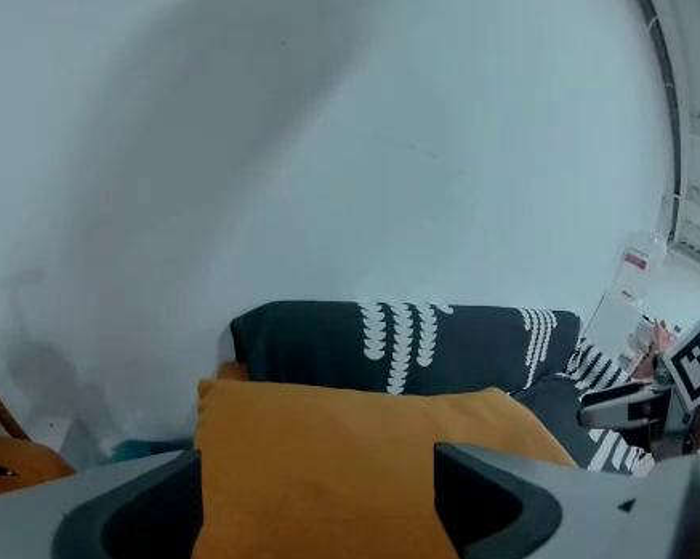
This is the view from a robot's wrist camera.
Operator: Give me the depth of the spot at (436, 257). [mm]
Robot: 491 millimetres
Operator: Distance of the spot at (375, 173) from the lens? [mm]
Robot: 378 millimetres
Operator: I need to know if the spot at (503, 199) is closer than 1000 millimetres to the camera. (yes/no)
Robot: yes
